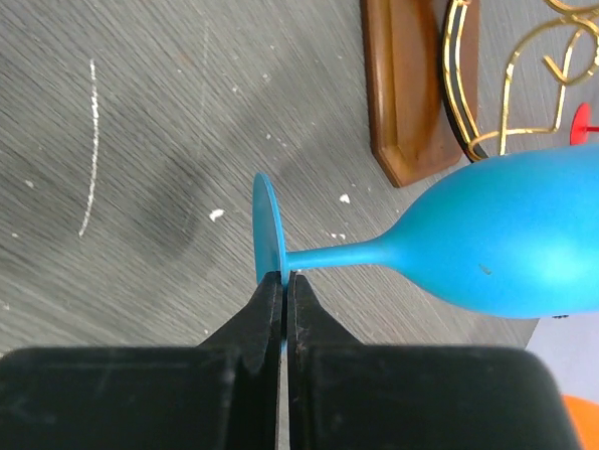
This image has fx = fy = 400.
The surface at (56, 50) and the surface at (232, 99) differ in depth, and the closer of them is the surface at (56, 50).
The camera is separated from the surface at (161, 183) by 8.1 inches.
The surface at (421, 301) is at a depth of 15.6 inches.
